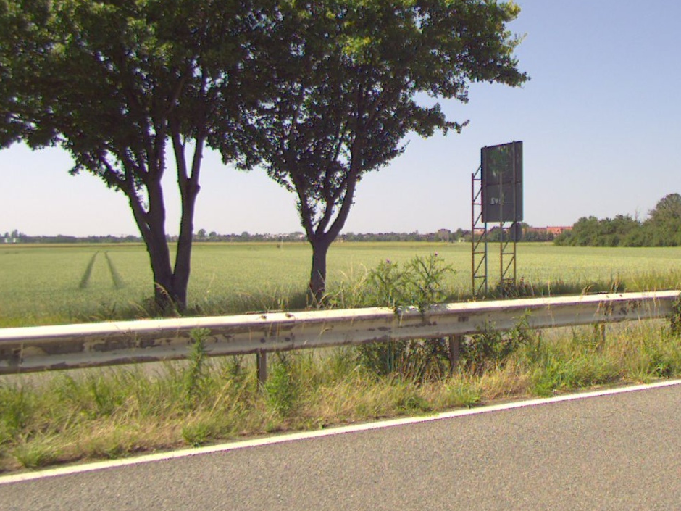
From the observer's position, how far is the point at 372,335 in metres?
6.58

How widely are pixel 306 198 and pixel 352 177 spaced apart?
264cm

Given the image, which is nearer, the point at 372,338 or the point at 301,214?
the point at 372,338

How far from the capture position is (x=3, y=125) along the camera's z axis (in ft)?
60.7

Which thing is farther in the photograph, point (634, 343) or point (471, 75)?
point (471, 75)

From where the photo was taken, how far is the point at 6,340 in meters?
5.29

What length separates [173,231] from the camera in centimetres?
2068

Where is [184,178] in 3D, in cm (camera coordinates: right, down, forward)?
(-439, -210, 2066)

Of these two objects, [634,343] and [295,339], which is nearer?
[295,339]

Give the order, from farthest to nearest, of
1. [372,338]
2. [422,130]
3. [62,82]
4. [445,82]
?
[422,130]
[445,82]
[62,82]
[372,338]

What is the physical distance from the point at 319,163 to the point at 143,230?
5.16 m

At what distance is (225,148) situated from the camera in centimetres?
2360

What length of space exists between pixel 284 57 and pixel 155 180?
20.6ft

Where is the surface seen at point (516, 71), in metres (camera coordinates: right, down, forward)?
(5.08, -5.09, 19.94)

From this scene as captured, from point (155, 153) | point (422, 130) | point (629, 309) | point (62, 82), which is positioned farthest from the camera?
point (422, 130)

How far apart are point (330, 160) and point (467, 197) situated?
173 inches

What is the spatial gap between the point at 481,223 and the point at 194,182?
8712mm

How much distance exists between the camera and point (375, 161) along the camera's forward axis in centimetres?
2159

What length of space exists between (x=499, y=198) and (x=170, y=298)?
9.84 m

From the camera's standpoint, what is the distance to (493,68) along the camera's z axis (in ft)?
65.7

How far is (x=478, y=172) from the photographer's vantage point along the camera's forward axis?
870 inches

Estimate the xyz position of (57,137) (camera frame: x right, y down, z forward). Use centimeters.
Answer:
(-773, -314, 2025)

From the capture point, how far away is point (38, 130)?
18.5m
